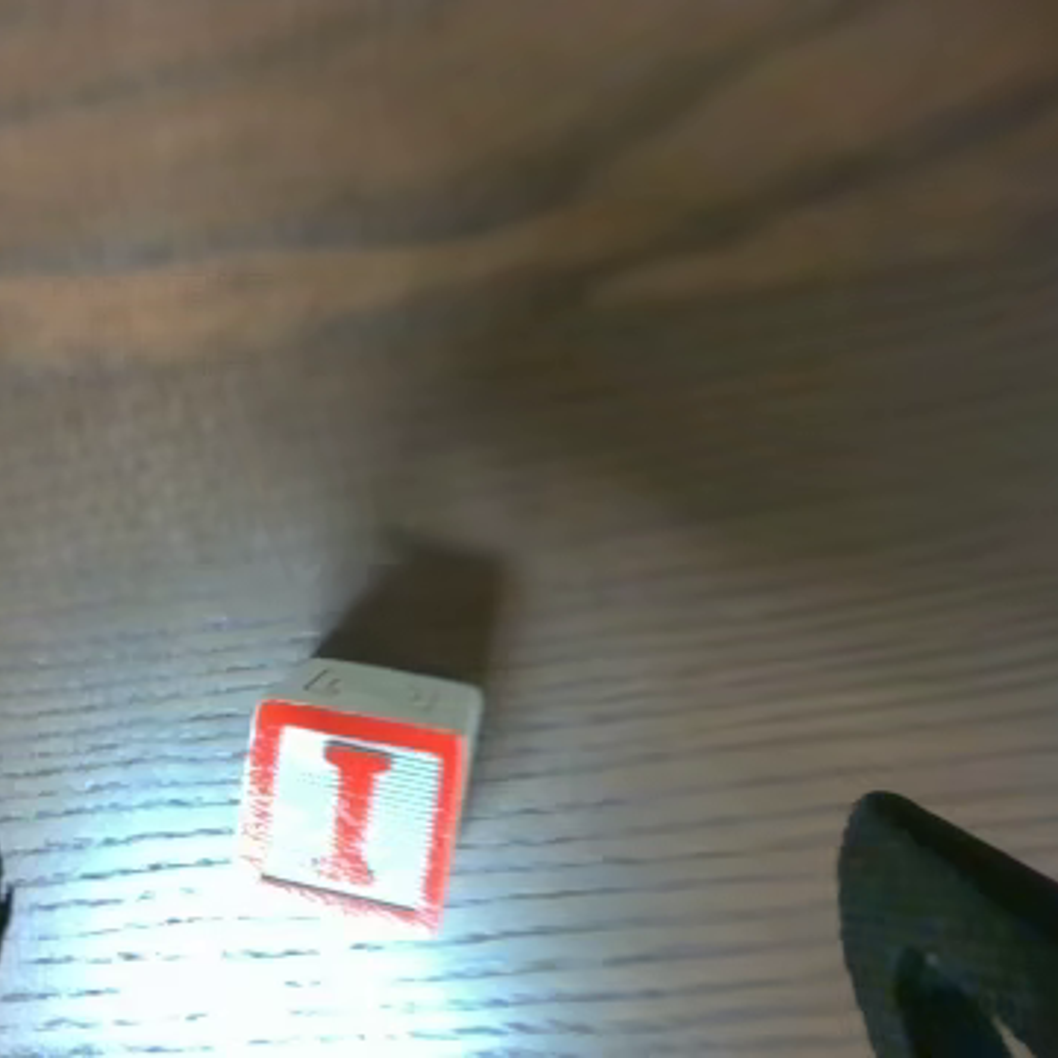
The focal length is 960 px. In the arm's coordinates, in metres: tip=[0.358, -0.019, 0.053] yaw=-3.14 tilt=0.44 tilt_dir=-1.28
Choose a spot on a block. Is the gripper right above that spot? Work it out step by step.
Block: at (365, 730)
Going straight down, the gripper lands at: (439, 778)
Offset right in the image ~ -0.011 m
Offset up in the image ~ 0.006 m
Image right, in the arm's axes = (cos(yaw), sin(yaw)) = (cos(-3.14), sin(-3.14)) = (-1.000, -0.002)
Image up, in the arm's axes = (-sin(yaw), cos(yaw)) = (0.002, -1.000)
Move = offset right * image right + offset up * image up = -0.011 * (-1.000, -0.002) + 0.006 * (0.002, -1.000) = (0.011, -0.006) m
New position = tip + move = (0.358, -0.019) + (0.011, -0.006) = (0.369, -0.025) m
Length of the move = sqrt(0.011**2 + (-0.006)**2) = 0.013 m
Lined up (within 0.02 m)? 0.013 < 0.02, so yes
